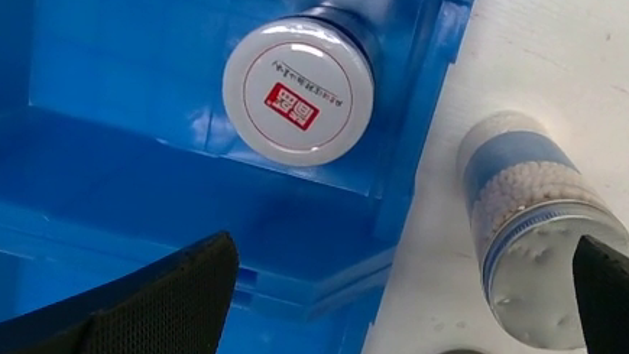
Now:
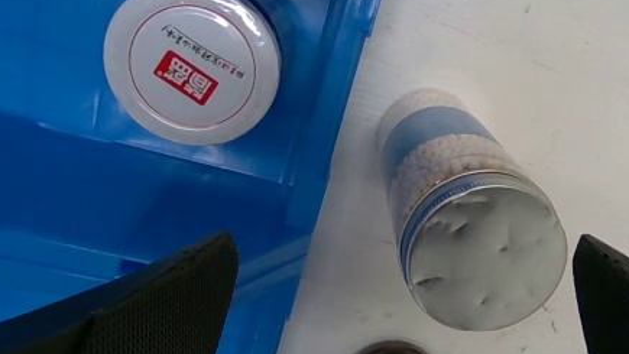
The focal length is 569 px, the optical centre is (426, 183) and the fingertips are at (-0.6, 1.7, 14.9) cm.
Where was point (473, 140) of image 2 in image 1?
[554, 169]
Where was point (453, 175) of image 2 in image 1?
[534, 203]
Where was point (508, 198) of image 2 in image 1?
[586, 228]
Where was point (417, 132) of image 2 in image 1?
[499, 156]
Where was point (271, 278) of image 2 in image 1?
[360, 285]
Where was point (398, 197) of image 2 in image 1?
[481, 219]
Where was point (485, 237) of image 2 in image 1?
[562, 263]
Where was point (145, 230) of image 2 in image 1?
[248, 238]
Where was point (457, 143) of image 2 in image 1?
[538, 171]
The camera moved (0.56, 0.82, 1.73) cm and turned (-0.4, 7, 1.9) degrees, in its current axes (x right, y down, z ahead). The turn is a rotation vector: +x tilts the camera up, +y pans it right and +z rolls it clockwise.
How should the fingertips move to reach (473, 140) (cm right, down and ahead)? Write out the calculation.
In image 1: (554, 169)
Lens distortion: small
Corrected for the turn = (554, 169) rotated by (0.4, -7, -1.9) degrees = (482, 162)
Parallax in y = 162 − 140 = 22 px
Pixels from centre = 162 − 183 = -21 px
Depth = (focal length × move down − pixels from centre × move ahead) / parallax = (569 × 0.82 − (-21) × 1.73) / 22 = (466.58 − (-36.33)) / 22 = 502.91 / 22 = 22.9 cm
Right of the camera = (x − centre x) × depth / focal length = (473 − 426) × 22.9 / 569 = 1.9 cm
Down from the camera = (y − centre y) × depth / focal length = (140 − 183) × 22.9 / 569 = -1.7 cm
From the fingertips = (right, down, depth) − fingertips = (1.9, -1.7, 22.9) − (-0.6, 1.7, 14.9) = (2.5, -3.4, 8.0) cm
Would the fingertips close on that exact spot? no
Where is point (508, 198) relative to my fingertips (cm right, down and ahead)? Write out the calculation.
In image 1: (586, 228)
Lens distortion: small
Corrected for the turn = (586, 228) rotated by (0.4, -7, -1.9) degrees = (514, 219)
Parallax in y = 219 − 198 = 21 px
Pixels from centre = 219 − 183 = 36 px
Depth = (focal length × move down − pixels from centre × move ahead) / parallax = (569 × 0.82 − 36 × 1.73) / 21 = (466.58 − 62.28) / 21 = 404.3 / 21 = 19.3 cm
Right of the camera = (x − centre x) × depth / focal length = (508 − 426) × 19.3 / 569 = 2.8 cm
Down from the camera = (y − centre y) × depth / focal length = (198 − 183) × 19.3 / 569 = 0.5 cm
From the fingertips = (right, down, depth) − fingertips = (2.8, 0.5, 19.3) − (-0.6, 1.7, 14.9) = (3.4, -1.2, 4.4) cm
Would the fingertips close on that exact spot? no
